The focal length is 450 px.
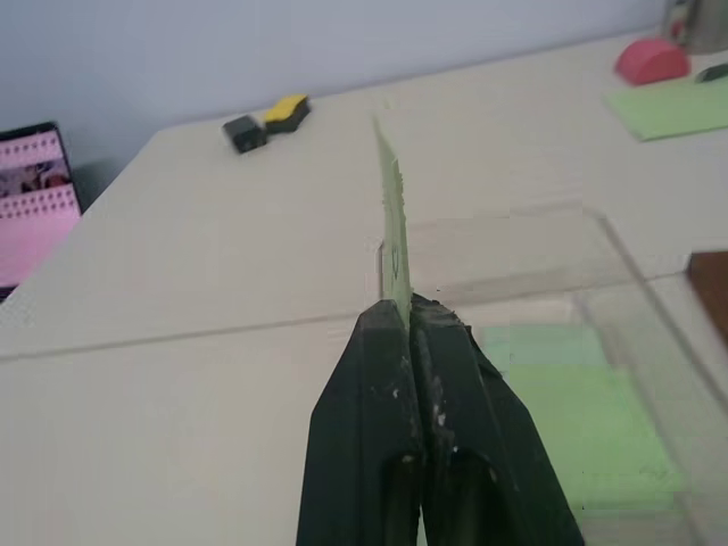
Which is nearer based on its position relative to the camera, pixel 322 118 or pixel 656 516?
pixel 656 516

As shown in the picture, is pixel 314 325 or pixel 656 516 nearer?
pixel 656 516

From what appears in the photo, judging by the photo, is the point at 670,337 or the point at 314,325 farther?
the point at 314,325

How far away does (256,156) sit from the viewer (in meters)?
0.506

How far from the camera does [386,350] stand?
7.1 centimetres

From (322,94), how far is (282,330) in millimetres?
408

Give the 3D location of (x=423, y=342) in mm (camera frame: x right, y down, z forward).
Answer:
(10, 11, 72)

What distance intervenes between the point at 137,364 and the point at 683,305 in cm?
31.1

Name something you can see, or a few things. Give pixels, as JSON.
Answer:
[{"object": "note", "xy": [391, 233]}]

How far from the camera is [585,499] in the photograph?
154 mm

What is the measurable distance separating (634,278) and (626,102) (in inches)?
10.18

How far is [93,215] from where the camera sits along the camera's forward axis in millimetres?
487

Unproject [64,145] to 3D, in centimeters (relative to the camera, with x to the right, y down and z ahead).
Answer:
(-43.5, -19.1, 64.1)

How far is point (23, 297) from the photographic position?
0.382 m

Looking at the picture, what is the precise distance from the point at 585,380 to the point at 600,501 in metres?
0.050

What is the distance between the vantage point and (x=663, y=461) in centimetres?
16.2

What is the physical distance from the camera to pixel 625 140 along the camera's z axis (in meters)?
0.362

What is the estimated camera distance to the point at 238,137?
50.5 cm
